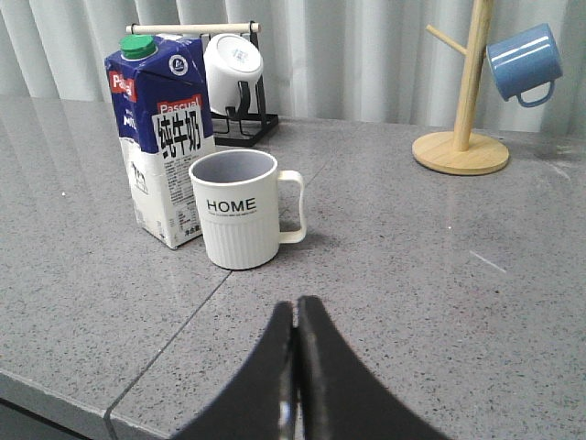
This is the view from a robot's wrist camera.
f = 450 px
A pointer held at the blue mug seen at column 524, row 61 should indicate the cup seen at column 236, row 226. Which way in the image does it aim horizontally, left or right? Left
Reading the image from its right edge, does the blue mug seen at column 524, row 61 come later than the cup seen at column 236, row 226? No
